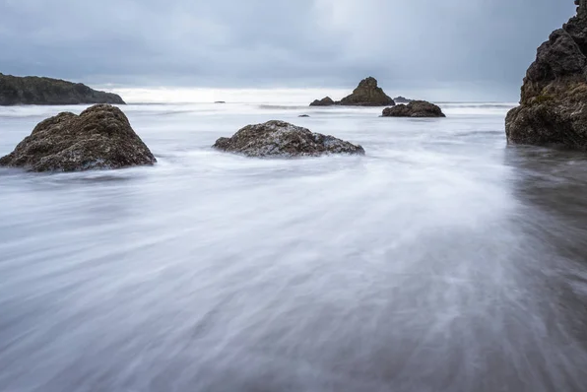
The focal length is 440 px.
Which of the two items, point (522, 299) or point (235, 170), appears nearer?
point (522, 299)

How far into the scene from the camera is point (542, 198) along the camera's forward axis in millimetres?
4482

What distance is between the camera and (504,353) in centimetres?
165

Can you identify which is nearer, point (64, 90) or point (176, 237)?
point (176, 237)

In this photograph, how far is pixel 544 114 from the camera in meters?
8.64

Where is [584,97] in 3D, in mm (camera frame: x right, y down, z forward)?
(4996, -1700, 7565)

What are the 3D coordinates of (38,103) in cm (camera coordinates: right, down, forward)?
(-3413, -1235, 5893)

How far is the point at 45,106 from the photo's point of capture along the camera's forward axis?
53.4 metres

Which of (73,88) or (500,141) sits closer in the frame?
(500,141)

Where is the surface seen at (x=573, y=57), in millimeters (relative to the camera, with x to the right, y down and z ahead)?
(6004, -2965, 9443)

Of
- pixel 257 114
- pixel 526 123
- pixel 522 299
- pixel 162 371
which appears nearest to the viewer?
pixel 162 371

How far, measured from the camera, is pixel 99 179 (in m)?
5.54

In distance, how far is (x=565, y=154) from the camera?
7.60m

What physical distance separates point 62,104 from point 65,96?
2454mm

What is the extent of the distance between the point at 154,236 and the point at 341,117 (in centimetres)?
2946

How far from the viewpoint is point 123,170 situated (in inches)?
239

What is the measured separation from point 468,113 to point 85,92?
5833 cm

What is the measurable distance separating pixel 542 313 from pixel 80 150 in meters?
5.85

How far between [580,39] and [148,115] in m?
27.4

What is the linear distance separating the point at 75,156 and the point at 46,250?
11.3 feet

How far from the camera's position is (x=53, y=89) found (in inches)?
2429

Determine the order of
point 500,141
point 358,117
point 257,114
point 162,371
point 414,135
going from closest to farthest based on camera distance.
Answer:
point 162,371 < point 500,141 < point 414,135 < point 358,117 < point 257,114

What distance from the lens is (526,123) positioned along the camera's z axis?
9.28 meters
